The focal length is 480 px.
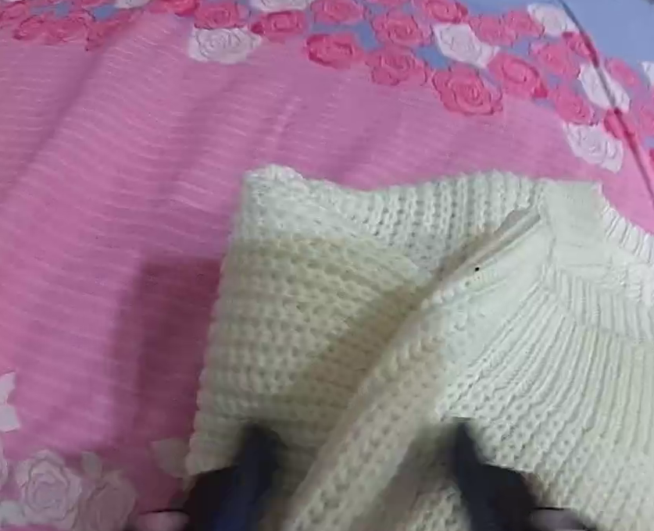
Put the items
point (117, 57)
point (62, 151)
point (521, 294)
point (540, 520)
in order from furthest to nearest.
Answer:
point (117, 57) → point (62, 151) → point (521, 294) → point (540, 520)

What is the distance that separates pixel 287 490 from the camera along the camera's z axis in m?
0.102

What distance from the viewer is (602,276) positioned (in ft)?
0.547

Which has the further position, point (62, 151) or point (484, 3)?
point (484, 3)

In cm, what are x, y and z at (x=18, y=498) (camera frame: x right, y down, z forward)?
(-10.7, 7.6, 12.5)

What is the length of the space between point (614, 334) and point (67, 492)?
0.648 ft

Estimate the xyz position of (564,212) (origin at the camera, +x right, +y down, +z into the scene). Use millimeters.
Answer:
(93, -23, 173)

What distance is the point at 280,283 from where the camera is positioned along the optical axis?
12.8cm

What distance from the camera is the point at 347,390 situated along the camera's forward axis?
0.115 m

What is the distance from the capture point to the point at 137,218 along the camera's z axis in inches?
6.85

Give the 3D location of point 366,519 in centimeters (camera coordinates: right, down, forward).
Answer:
(0.8, 5.6, 9.6)

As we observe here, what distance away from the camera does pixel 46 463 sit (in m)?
0.132

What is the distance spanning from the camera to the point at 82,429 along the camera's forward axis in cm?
13.8

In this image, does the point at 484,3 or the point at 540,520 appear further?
the point at 484,3

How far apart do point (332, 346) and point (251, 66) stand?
0.511 ft

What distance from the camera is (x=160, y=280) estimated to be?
0.536ft

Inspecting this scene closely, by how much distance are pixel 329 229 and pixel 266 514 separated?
79mm

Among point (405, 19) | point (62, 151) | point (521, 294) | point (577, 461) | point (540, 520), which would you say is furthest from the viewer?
point (405, 19)

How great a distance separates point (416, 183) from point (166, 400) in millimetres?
126

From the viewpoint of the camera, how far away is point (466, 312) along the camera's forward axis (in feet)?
0.413

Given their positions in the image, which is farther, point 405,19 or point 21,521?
point 405,19

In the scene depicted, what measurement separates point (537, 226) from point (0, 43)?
1.028 feet

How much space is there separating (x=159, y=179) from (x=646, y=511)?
0.210 m
